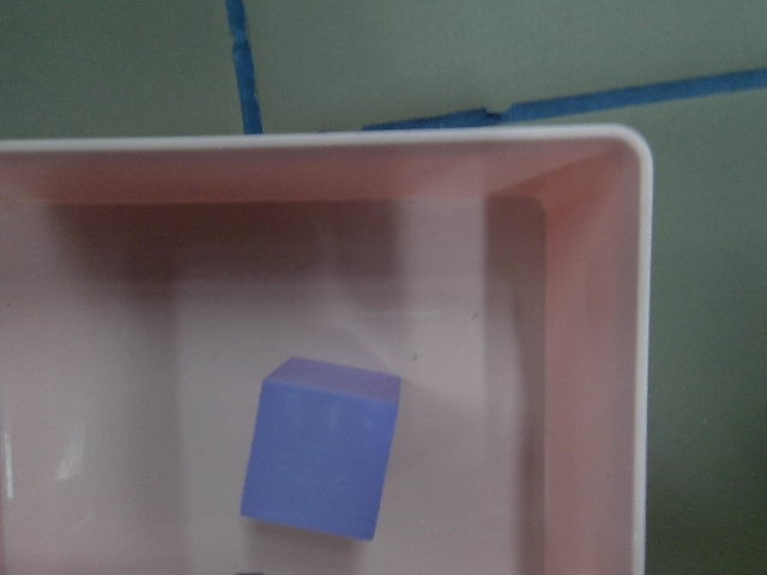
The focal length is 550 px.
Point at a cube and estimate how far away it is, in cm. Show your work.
Location: (326, 419)
Edges: (254, 434), (387, 458)
Size in pixels = sqrt((387 - 254)**2 + (458 - 434)**2) = 135 px
True size ~ 5.9 cm
Depth = focal length * true size / size in pixels = 550 * 5.9 / 135 = 24.0 cm
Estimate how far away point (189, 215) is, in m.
0.301
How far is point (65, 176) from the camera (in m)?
0.242
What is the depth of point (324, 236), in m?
0.299
